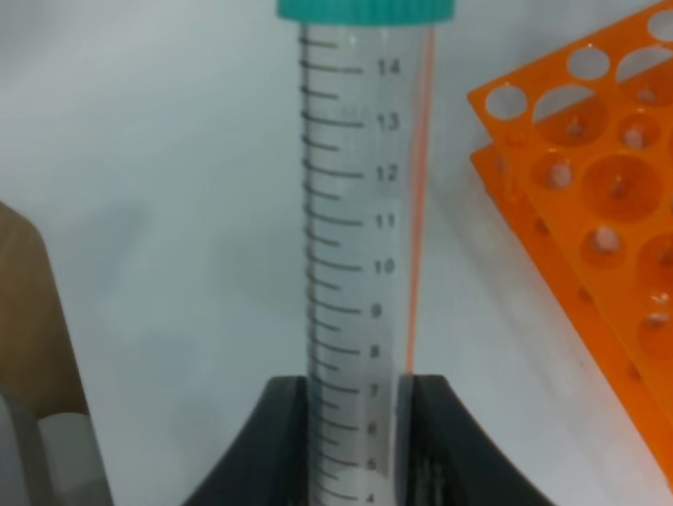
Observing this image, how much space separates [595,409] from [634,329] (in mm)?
52

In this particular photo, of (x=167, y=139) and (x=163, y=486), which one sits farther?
(x=167, y=139)

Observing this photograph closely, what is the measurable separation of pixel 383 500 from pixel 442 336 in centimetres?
19.3

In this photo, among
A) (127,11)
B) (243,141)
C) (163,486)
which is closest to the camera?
(163,486)

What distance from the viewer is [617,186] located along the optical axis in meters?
0.266

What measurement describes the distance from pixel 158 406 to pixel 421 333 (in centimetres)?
10.9

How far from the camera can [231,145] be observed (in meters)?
0.321

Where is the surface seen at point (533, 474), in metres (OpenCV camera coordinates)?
(0.073, 0.082, 0.274)

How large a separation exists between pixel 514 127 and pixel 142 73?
0.582 feet

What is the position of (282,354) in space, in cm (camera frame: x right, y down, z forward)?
(-2.1, 4.0, 28.6)

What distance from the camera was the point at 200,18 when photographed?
347 millimetres

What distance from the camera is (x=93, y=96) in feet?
1.128

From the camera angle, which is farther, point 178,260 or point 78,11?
point 78,11

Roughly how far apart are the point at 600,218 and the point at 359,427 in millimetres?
181

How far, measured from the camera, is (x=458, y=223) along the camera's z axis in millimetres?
309

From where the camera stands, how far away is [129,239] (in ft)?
1.032

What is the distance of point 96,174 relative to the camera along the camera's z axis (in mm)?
329

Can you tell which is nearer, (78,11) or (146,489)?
(146,489)

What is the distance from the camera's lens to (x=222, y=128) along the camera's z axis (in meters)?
0.325

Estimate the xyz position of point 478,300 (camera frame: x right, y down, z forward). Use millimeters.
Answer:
(58, 19, 296)

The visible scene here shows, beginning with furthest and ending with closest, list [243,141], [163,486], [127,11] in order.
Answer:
1. [127,11]
2. [243,141]
3. [163,486]

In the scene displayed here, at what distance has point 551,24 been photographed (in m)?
0.332

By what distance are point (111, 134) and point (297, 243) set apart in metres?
0.106
